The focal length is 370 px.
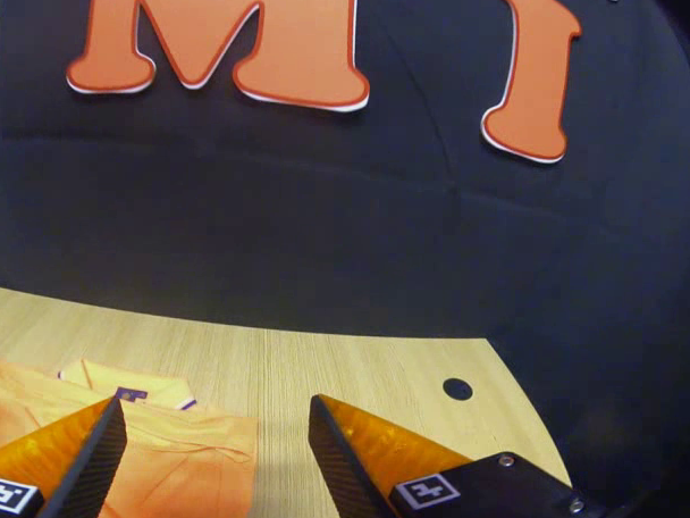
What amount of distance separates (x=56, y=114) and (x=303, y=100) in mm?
308

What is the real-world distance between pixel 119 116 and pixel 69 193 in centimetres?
14.8

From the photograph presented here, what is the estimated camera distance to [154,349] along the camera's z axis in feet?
1.433

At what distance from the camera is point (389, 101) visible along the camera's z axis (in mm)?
385

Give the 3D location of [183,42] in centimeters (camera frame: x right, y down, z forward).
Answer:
(-14.9, -27.0, 30.2)

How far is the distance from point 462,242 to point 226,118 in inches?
14.35

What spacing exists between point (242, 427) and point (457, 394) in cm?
31.8

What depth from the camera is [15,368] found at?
29.3 cm

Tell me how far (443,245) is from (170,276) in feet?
1.295

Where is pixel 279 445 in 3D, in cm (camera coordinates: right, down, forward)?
(-5.3, 22.9, 34.6)

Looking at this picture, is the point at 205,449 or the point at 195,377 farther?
the point at 195,377

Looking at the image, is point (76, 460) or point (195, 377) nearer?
point (76, 460)

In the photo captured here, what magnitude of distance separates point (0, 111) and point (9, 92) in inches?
1.44

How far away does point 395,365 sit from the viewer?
1.777 feet

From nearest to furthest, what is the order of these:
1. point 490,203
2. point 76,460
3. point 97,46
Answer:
point 76,460 < point 97,46 < point 490,203

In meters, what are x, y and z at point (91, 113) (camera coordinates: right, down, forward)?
(-0.285, -0.205, 0.324)

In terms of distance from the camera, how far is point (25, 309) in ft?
1.330

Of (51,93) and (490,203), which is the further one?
(490,203)

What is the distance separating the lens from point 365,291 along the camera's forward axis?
0.543 meters

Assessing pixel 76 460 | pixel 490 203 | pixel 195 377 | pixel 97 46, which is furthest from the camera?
pixel 490 203

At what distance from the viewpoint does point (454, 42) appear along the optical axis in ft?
1.150

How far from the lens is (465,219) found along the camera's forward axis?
0.490m

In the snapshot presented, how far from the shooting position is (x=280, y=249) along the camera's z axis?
0.479 meters
